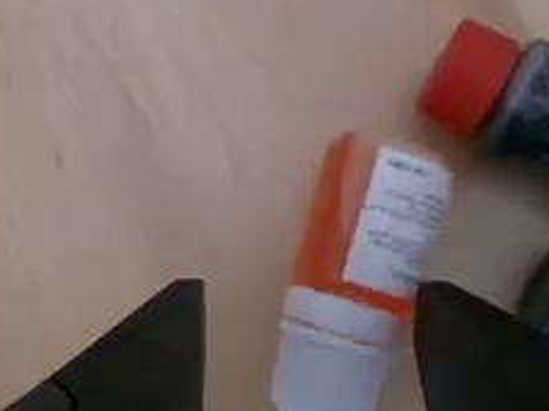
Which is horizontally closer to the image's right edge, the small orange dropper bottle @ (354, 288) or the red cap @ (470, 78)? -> the red cap
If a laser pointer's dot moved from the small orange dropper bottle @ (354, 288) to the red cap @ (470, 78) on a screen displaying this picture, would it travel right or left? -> right
